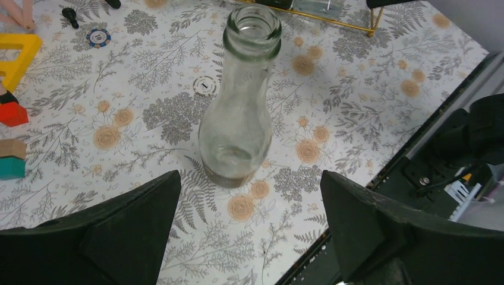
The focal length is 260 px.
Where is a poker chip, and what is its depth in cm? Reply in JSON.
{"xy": [98, 38], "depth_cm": 44.9}
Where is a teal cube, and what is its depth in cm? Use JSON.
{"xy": [13, 164], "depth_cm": 34.9}
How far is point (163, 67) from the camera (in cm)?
44.9
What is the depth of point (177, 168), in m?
0.397
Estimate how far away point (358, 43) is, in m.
0.523
